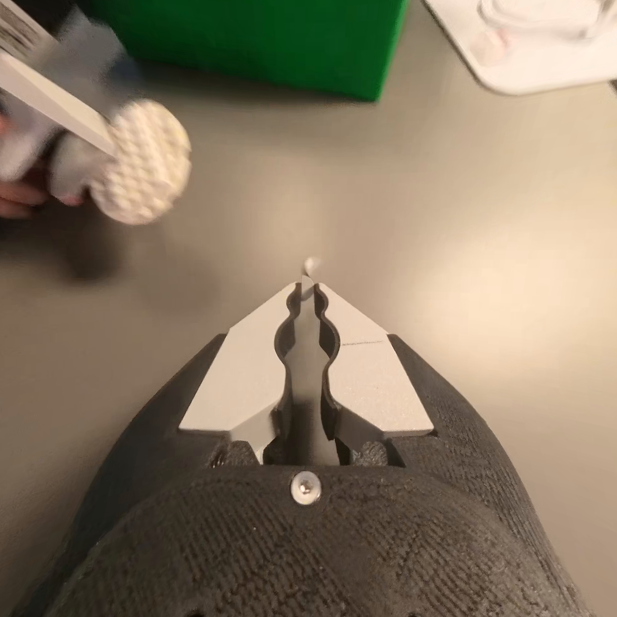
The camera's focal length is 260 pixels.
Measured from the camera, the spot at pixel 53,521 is 13.2 centimeters away.
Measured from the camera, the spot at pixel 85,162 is 15.8 centimeters away.
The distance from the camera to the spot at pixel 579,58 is 24.6 centimeters.
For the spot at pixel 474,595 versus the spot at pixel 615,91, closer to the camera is the spot at pixel 474,595.
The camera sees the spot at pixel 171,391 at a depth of 7.5 centimeters.
